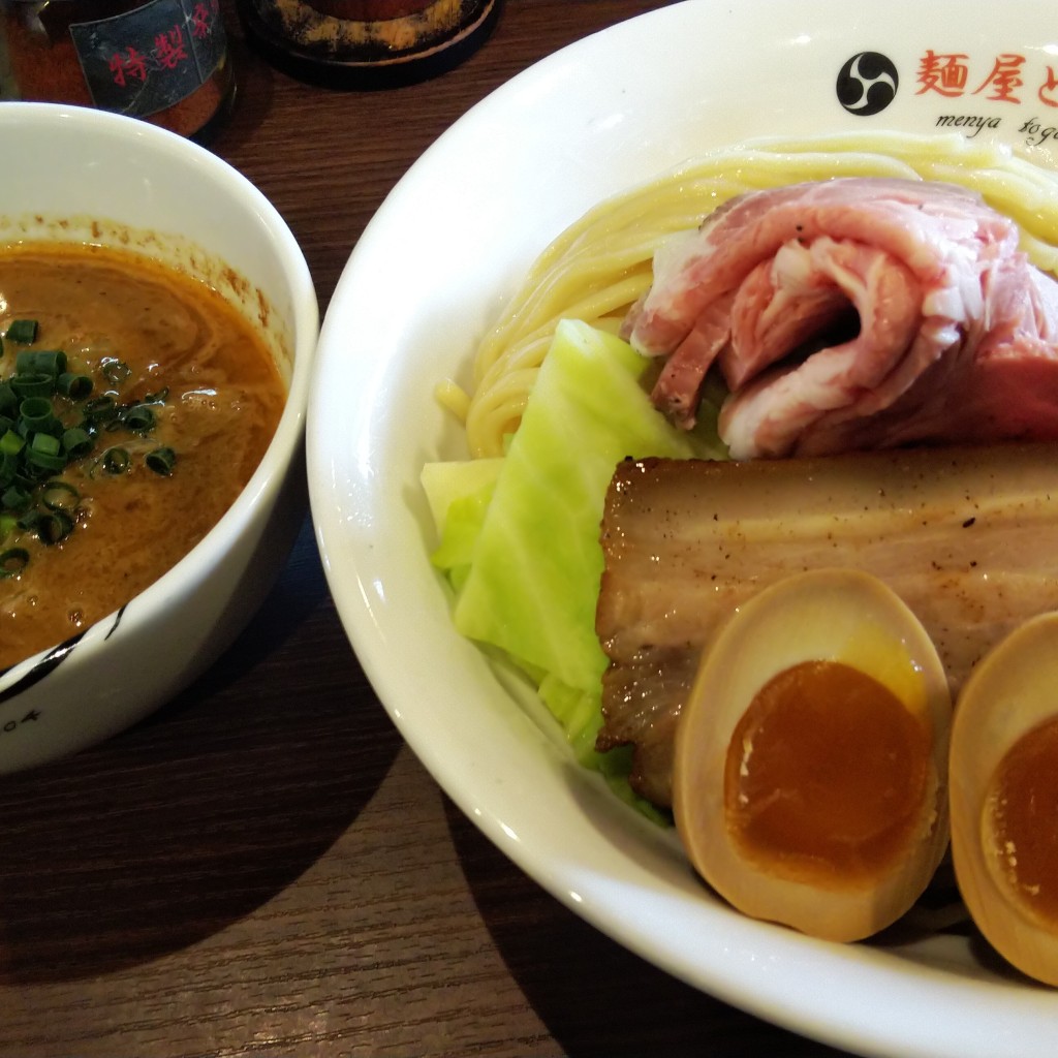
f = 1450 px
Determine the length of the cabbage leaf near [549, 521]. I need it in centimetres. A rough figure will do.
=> 7
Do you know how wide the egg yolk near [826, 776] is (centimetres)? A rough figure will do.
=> 3
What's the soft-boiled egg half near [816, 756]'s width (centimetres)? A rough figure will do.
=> 4
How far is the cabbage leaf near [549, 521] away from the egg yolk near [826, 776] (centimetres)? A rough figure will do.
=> 7
